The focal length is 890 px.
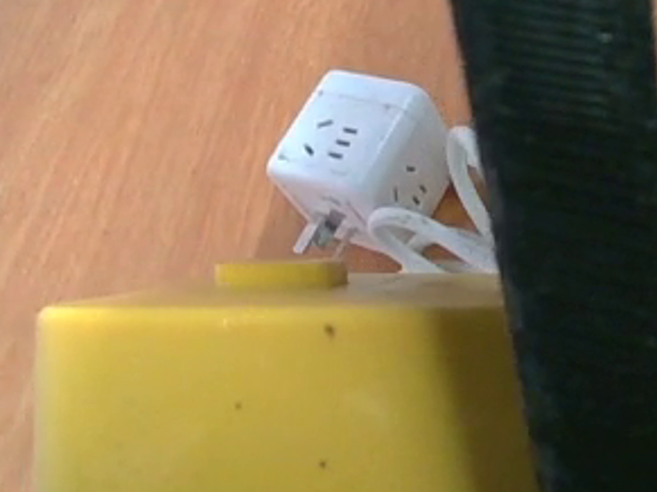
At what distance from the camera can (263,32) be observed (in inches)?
20.78

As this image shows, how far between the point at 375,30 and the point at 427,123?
5.38 inches

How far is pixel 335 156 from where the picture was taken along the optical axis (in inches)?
14.29

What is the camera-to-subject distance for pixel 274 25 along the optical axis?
1.729ft

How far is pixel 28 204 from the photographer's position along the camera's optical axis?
1.789ft

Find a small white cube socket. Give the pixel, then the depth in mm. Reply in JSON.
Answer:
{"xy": [362, 154], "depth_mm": 356}

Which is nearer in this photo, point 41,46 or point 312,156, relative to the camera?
point 312,156

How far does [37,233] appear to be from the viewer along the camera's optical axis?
20.74 inches

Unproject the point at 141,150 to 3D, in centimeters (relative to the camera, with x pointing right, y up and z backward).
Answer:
(-10.6, 5.5, -52.3)

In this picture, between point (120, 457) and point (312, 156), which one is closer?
point (120, 457)

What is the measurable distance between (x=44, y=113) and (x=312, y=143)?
28.2cm

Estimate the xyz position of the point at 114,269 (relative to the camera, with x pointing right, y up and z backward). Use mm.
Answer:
(-111, -12, -479)

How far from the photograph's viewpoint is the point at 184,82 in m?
0.54

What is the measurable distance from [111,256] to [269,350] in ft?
1.43

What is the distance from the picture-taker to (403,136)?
358 mm

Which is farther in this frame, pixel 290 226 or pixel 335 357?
pixel 290 226

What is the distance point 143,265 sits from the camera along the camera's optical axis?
471 mm
